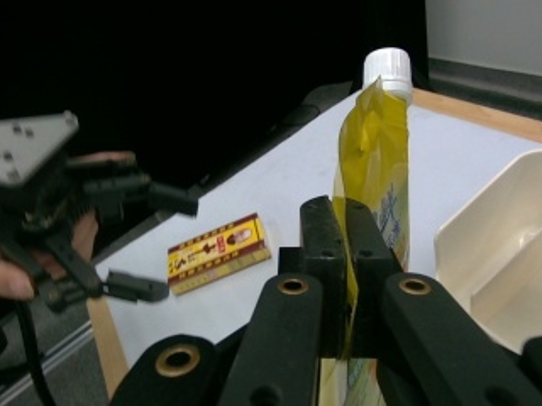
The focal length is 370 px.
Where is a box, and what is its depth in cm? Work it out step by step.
Location: (231, 247)
Opposite edges: (167, 274), (263, 234)
Span in pixels = sqrt((263 - 167)^2 + (274 - 234)^2) = 104 px
Actual span ≈ 11.9 cm
Depth = focal length * actual span / span in pixels = 370 * 11.9 / 104 = 42.3 cm
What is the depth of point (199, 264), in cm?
41.7
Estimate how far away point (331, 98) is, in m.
1.740
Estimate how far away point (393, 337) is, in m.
0.070
